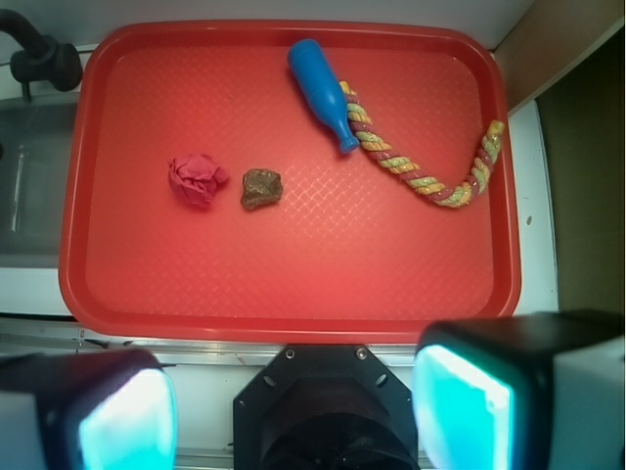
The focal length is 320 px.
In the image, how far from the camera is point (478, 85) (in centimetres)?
30.2

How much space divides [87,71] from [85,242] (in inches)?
6.46

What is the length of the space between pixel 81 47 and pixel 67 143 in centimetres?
10.5

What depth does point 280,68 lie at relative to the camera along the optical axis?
305 millimetres

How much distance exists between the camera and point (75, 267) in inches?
10.94

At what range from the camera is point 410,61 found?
30.6 cm

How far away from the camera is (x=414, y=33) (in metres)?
0.30

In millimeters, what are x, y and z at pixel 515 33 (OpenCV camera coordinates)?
(206, -194, 279)

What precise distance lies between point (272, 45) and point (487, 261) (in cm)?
28.9

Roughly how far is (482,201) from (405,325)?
13.6 centimetres

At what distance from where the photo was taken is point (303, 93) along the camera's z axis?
0.30 m

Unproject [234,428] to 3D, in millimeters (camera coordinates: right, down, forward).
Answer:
(-51, 153, 256)

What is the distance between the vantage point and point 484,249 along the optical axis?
28.9 cm

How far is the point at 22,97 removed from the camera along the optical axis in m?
0.30

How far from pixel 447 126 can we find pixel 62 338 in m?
0.41

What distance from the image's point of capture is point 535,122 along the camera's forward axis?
0.30 meters

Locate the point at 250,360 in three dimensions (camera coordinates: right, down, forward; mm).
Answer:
(-40, 105, 278)

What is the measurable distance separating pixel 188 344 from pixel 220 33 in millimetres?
289
